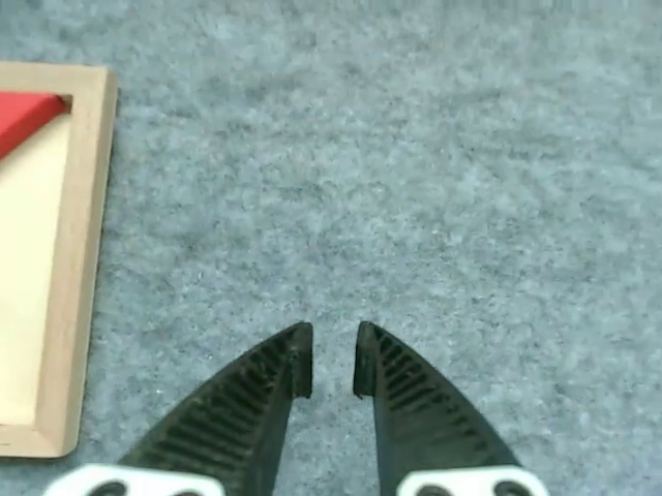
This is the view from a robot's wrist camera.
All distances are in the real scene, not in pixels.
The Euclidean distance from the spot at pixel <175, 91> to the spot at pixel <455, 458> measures 14.1 cm.
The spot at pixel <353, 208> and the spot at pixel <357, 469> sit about 8.3 cm from each other.
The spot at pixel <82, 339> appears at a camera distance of 14.2 cm.
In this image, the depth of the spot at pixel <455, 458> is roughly 8.2 cm.
